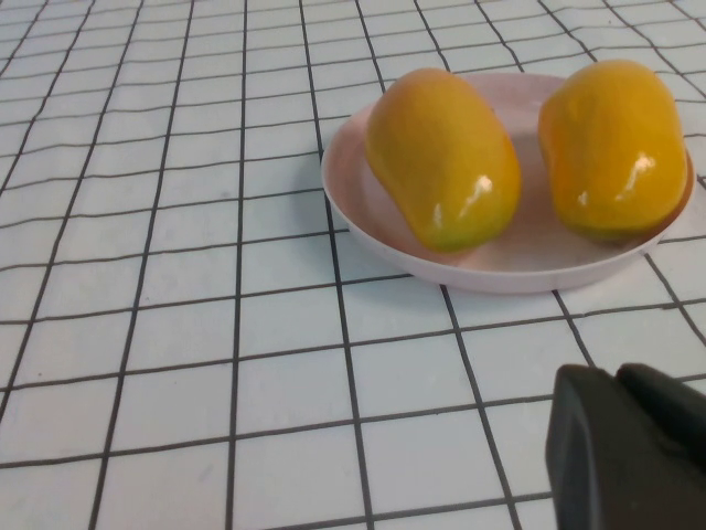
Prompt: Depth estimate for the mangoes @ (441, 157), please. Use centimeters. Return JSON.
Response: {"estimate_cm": 29.8}

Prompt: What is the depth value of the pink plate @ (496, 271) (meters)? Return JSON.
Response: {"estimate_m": 0.305}

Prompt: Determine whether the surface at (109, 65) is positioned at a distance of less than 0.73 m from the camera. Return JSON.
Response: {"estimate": true}

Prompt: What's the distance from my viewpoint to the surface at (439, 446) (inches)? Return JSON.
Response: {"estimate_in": 9.6}

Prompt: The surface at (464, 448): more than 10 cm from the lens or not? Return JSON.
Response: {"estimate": true}

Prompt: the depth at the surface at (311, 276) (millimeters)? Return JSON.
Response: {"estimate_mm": 320}

